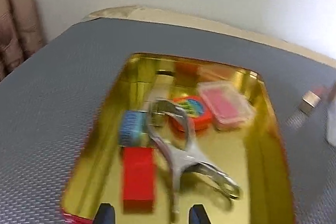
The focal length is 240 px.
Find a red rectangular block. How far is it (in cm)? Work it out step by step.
Position in the image: (139, 181)
Edge pixels: (139, 211), (139, 147)
Size in the image = 211 − 147 = 64 px
Physical size ≈ 6.3 cm
Depth = focal length × physical size / size in the image = 240 × 6.3 / 64 = 23.6 cm
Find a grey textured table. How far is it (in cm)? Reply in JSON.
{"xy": [11, 125], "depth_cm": 29.2}
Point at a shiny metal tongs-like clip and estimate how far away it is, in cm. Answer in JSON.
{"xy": [182, 153], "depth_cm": 22.3}
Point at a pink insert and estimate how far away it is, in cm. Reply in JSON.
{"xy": [227, 108], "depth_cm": 28.5}
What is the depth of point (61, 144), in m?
0.272
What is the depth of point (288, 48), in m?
0.470
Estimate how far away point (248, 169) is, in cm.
25.3
